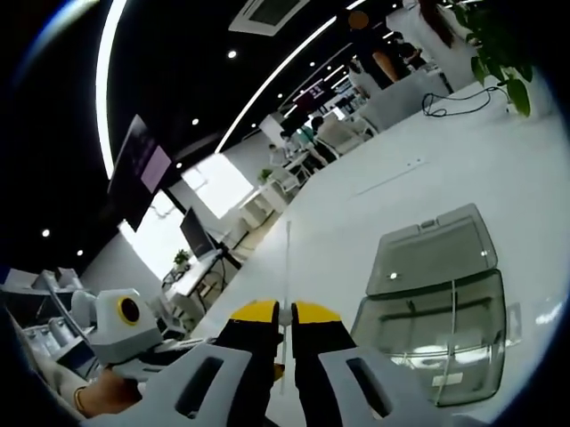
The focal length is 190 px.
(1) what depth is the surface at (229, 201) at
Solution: around 5165 mm
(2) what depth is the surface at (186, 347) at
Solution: around 124 mm
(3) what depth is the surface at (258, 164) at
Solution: around 5701 mm
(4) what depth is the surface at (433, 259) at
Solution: around 168 mm
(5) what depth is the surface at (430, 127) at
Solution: around 463 mm
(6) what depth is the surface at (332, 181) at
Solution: around 824 mm
